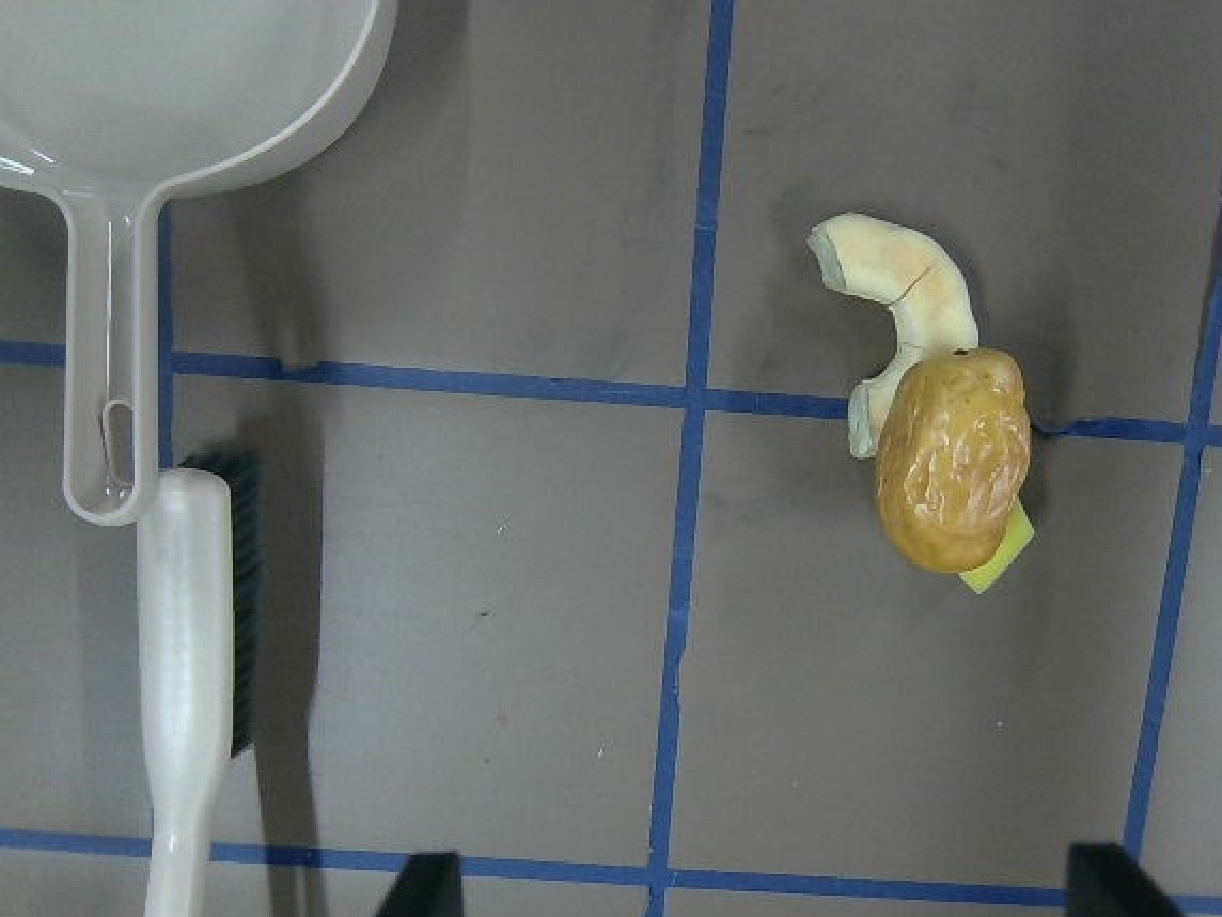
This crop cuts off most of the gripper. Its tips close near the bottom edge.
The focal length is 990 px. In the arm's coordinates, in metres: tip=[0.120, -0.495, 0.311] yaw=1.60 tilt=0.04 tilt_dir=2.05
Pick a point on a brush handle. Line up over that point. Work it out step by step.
Brush handle: pixel (186, 524)
Where the gripper would land: (697, 581)
Gap right in the picture ≈ -0.208 m
Gap up in the picture ≈ 0.038 m
Picture right, in the arm's axes = (cos(yaw), sin(yaw)) = (cos(1.60), sin(1.60)) = (-0.029, 1.000)
Picture up, in the arm's axes = (-sin(yaw), cos(yaw)) = (-1.000, -0.029)
Move = gap right × picture right + gap up × picture up = -0.208 × (-0.029, 1.000) + 0.038 × (-1.000, -0.029) = (-0.032, -0.209) m
New position = tip + move = (0.120, -0.495) + (-0.032, -0.209) = (0.088, -0.704) m
Distance to move = √((-0.032)² + (-0.209)²) = 0.211 m
Already lined up (within 0.02 m)? 0.211 ≥ 0.02, so no
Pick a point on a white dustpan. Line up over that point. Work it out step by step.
White dustpan: pixel (139, 105)
Where the gripper would land: (697, 581)
Gap right in the picture ≈ -0.238 m
Gap up in the picture ≈ 0.217 m
Picture right, in the arm's axes = (cos(yaw), sin(yaw)) = (cos(1.60), sin(1.60)) = (-0.029, 1.000)
Picture up, in the arm's axes = (-sin(yaw), cos(yaw)) = (-1.000, -0.029)
Move = gap right × picture right + gap up × picture up = -0.238 × (-0.029, 1.000) + 0.217 × (-1.000, -0.029) = (-0.210, -0.244) m
New position = tip + move = (0.120, -0.495) + (-0.210, -0.244) = (-0.090, -0.739) m
Distance to move = √((-0.210)² + (-0.244)²) = 0.322 m
Already lined up (within 0.02 m)? 0.322 ≥ 0.02, so no
